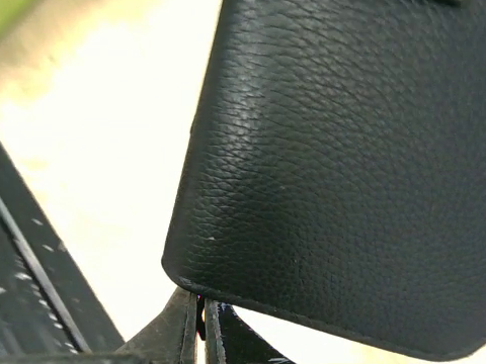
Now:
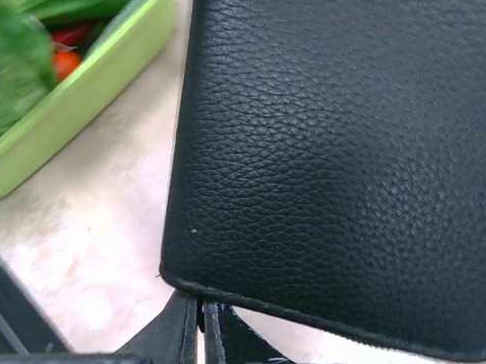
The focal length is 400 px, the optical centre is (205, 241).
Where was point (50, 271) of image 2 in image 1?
[37, 140]
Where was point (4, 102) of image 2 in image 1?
out of view
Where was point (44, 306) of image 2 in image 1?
[30, 179]
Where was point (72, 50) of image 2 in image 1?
out of view
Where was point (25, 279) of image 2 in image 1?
[13, 146]
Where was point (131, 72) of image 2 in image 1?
out of view
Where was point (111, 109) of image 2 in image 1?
out of view
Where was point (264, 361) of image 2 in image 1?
on the gripper
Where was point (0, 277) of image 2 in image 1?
out of view
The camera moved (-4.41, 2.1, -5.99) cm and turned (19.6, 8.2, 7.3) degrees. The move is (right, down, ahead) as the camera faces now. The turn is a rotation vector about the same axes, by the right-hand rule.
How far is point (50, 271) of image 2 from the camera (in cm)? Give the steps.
Same point in image 1: (37, 140)
Lens distortion: small
Corrected for the turn = (37, 140) rotated by (-19.6, -8.2, -7.3) degrees = (-35, 304)
Shift in x = -35 − 50 = -85 px
Pixels from centre = -35 − 205 = -240 px
Depth = (focal length × move right − pixels from centre × move ahead) / shift = (400 × (-4.41) − (-240) × (-5.99)) / (-85) = (-1764 − 1437.6) / (-85) = -3201.6 / (-85) = 37.7 cm
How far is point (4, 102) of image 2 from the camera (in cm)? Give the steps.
Same point in image 1: out of view, so can't triangulate
Depth by eye ≈ 31.1 cm
